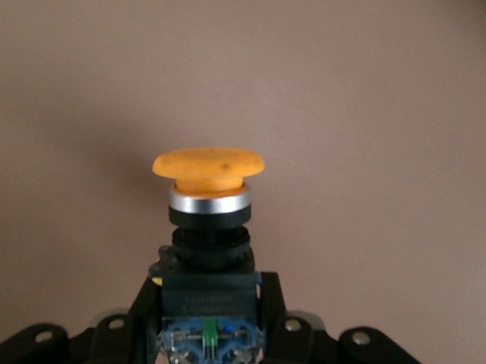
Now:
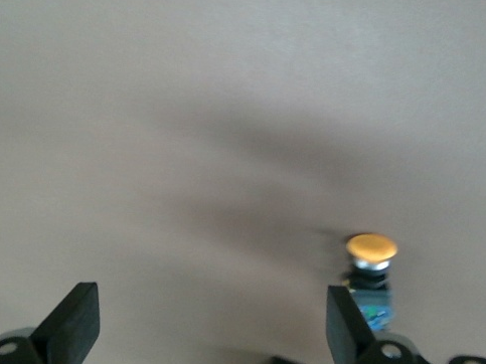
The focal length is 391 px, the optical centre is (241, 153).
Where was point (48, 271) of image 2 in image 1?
hidden
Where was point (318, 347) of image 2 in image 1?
out of view
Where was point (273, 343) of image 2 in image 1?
out of view
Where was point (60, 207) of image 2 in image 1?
hidden
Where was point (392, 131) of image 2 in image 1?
[439, 296]
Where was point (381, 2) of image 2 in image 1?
[458, 205]
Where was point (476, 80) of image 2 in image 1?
out of view
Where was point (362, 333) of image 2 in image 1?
on the gripper
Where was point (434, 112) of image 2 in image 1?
[469, 289]
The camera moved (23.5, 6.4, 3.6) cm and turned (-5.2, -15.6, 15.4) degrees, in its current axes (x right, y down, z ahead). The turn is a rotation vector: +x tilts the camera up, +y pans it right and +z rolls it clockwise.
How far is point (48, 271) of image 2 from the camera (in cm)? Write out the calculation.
Match in image 1: hidden, so can't triangulate
Depth by eye ≈ 41.3 cm
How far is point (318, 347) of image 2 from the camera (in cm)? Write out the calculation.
Match in image 1: out of view, so can't triangulate
Depth by eye ≈ 38.2 cm
